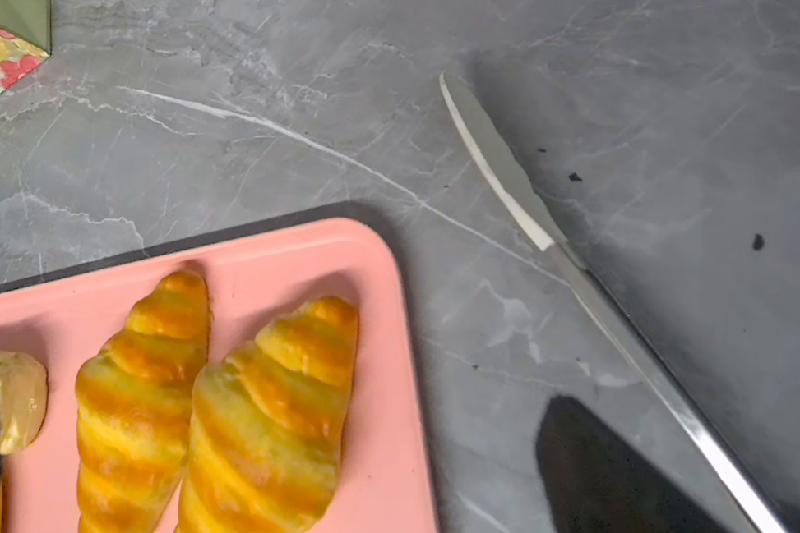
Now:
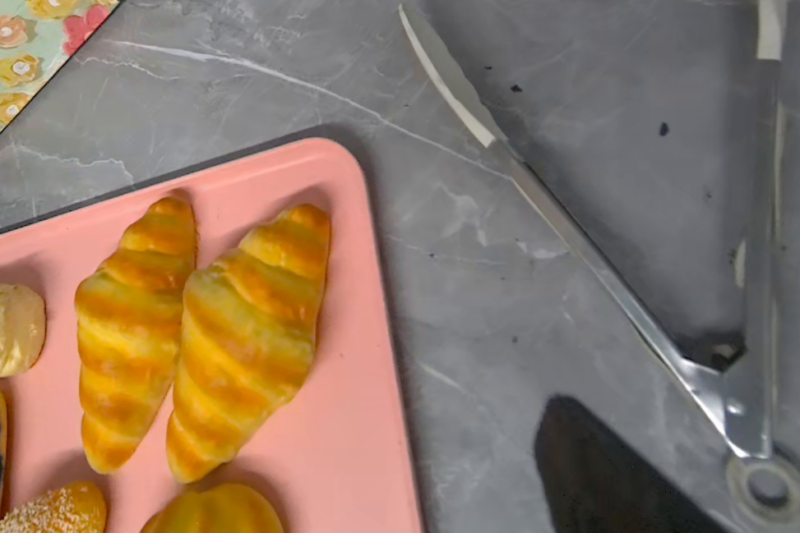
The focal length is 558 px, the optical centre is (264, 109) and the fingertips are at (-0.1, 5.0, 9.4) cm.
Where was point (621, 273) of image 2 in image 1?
[709, 420]
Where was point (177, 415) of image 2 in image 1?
out of view
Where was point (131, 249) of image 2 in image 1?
[137, 331]
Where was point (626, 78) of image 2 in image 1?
[711, 176]
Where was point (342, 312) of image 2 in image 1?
[371, 423]
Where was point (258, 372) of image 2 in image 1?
[274, 499]
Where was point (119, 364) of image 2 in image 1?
[120, 465]
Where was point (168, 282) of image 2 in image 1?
[177, 373]
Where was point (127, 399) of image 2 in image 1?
[127, 504]
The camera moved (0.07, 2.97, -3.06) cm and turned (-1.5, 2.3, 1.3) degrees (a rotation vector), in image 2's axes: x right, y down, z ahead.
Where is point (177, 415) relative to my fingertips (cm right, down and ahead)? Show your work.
Same point in image 1: out of view, so can't triangulate
Depth ≈ 29.6 cm
Right of the camera ≈ -4.7 cm
Down from the camera ≈ 15.4 cm
Offset = (right, down, depth) − fingertips = (-4.7, 15.4, 29.6) − (-0.1, 5.0, 9.4) = (-4.6, 10.4, 20.2) cm
Between the fingers? no
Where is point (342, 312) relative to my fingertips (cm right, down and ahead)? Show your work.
Same point in image 1: (371, 423)
Lens distortion: small
With the camera's turn undone = (371, 423) rotated by (1.5, -2.3, -1.3) degrees = (353, 400)
Parallax in y = 400 − 312 = 88 px
Pixels from centre = 400 − 109 = 291 px
Depth = (focal length × move down − pixels from centre × move ahead) / parallax = (558 × 2.97 − 291 × (-3.06)) / 88 = (1657.26 − (-890.46)) / 88 = 2547.72 / 88 = 29.0 cm
Right of the camera ≈ 4.0 cm
Down from the camera ≈ 9.9 cm
Offset = (right, down, depth) − fingertips = (4.0, 9.9, 29.0) − (-0.1, 5.0, 9.4) = (4.1, 4.9, 19.6) cm
Between the fingers? no
